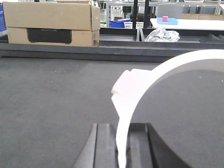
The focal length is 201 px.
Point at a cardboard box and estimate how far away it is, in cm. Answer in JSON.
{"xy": [48, 23], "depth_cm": 107.4}
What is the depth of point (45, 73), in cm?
94.1
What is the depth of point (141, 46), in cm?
129.7
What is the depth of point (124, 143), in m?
0.093
